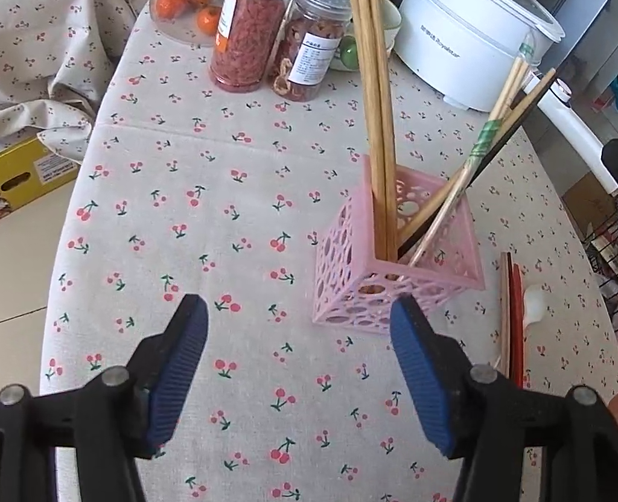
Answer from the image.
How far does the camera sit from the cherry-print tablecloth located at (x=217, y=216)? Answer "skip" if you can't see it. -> ~275 millimetres
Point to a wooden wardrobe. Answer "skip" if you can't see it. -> skip
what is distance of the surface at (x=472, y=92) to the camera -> ~434 millimetres
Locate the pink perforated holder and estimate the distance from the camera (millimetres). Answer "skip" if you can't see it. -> (x=396, y=271), 181 millimetres
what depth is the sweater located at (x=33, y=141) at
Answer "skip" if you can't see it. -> skip
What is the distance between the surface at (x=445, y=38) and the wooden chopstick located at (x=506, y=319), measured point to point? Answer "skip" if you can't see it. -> ~339 millimetres
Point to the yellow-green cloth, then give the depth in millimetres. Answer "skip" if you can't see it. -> skip
